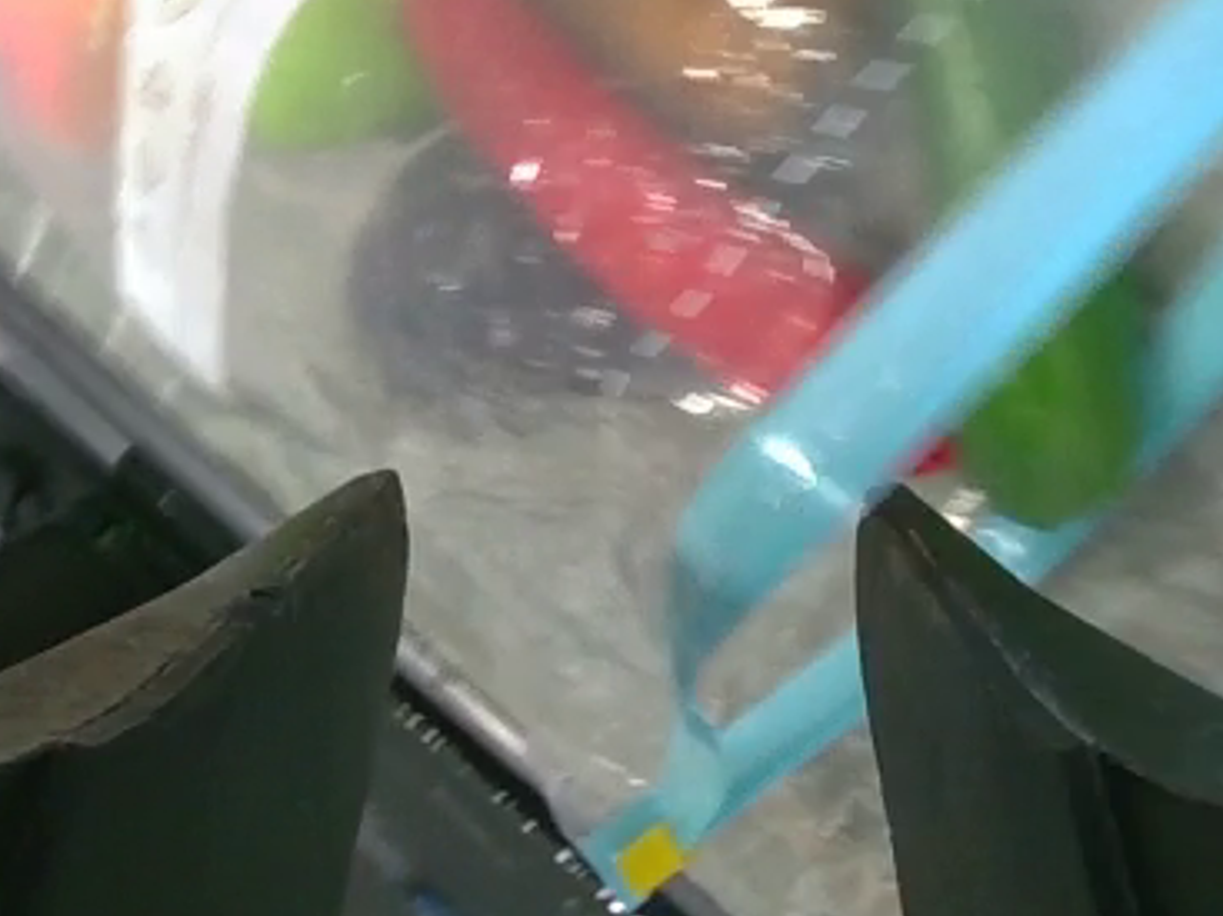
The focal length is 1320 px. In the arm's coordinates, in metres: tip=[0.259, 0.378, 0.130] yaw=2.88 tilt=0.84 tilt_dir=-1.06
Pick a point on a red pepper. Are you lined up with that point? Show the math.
Red pepper: at (698, 264)
Spot straight below the gripper: (1032, 297)
Gap right in the image ≈ -0.045 m
Gap up in the image ≈ 0.008 m
Image right, in the arm's axes = (cos(yaw), sin(yaw)) = (cos(2.88), sin(2.88)) = (-0.966, 0.259)
Image up, in the arm's axes = (-sin(yaw), cos(yaw)) = (-0.259, -0.966)
Move = gap right × image right + gap up × image up = -0.045 × (-0.966, 0.259) + 0.008 × (-0.259, -0.966) = (0.041, -0.019) m
Goal = tip + move = (0.259, 0.378) + (0.041, -0.019) = (0.300, 0.359) m
Length of the move = √(0.041² + (-0.019)²) = 0.045 m
Lined up (within 0.02 m)? 0.045 ≥ 0.02, so no
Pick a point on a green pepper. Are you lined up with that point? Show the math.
Green pepper: at (994, 54)
Spot straight below the gripper: (1032, 297)
Gap right in the image ≈ -0.010 m
Gap up in the image ≈ 0.042 m
Image right, in the arm's axes = (cos(yaw), sin(yaw)) = (cos(2.88), sin(2.88)) = (-0.966, 0.259)
Image up, in the arm's axes = (-sin(yaw), cos(yaw)) = (-0.259, -0.966)
Move = gap right × image right + gap up × image up = -0.010 × (-0.966, 0.259) + 0.042 × (-0.259, -0.966) = (-0.001, -0.043) m
Goal = tip + move = (0.259, 0.378) + (-0.001, -0.043) = (0.258, 0.335) m
Length of the move = √((-0.001)² + (-0.043)²) = 0.043 m
Lined up (within 0.02 m)? 0.043 ≥ 0.02, so no
